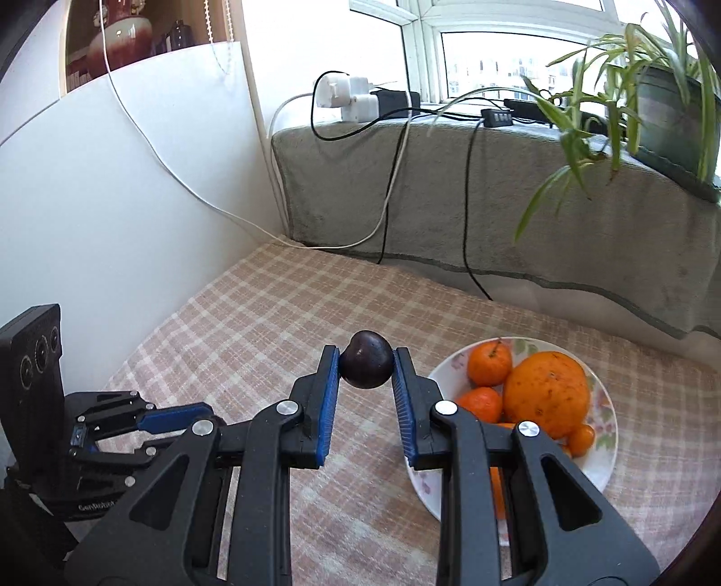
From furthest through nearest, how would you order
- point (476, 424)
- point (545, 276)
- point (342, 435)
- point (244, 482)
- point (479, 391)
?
1. point (545, 276)
2. point (342, 435)
3. point (479, 391)
4. point (476, 424)
5. point (244, 482)

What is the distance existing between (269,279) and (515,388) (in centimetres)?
36.1

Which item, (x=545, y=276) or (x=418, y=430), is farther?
(x=545, y=276)

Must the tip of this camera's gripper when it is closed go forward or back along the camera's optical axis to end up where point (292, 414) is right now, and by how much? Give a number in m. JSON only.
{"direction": "back", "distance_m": 0.054}

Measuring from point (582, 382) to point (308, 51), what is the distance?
2.145 ft

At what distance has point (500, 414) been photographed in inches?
6.74

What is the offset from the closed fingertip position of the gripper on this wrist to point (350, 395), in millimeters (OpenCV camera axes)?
(-13, 67, 116)

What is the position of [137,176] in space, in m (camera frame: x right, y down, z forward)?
(-0.318, -0.152, 0.271)

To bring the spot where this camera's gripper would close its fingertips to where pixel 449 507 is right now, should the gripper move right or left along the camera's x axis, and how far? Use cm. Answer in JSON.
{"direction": "right", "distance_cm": 1.9}

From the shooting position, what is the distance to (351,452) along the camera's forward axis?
7.80 inches

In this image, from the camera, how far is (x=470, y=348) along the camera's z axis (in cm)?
22.5

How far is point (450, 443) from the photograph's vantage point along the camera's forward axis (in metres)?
0.067

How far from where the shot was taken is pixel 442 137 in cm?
26.0

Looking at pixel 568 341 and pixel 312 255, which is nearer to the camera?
pixel 568 341

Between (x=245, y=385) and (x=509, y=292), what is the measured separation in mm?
330

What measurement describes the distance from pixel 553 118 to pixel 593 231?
0.462 ft

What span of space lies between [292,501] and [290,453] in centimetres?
16.2

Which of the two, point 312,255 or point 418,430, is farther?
point 312,255

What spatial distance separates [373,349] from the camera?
112mm

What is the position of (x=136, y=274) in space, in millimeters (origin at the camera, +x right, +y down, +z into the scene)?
(-336, -15, 311)

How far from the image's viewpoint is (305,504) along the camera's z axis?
0.161 metres

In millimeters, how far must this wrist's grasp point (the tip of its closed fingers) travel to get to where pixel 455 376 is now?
122

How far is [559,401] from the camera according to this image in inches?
5.54

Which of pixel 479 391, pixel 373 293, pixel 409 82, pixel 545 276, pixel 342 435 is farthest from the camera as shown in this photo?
pixel 409 82

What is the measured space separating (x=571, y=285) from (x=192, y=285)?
546 mm

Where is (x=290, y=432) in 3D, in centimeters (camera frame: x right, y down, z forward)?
(-2.1, 4.3, 7.1)

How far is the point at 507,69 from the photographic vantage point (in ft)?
2.195
